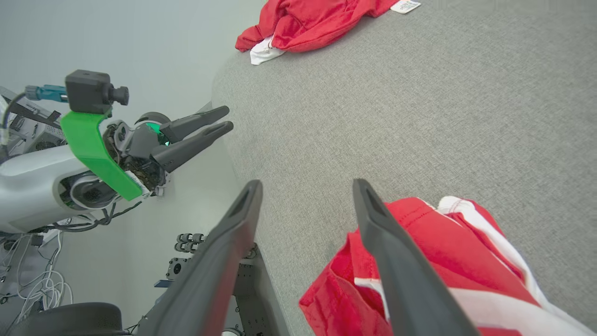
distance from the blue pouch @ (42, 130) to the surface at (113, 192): not in view
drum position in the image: not found
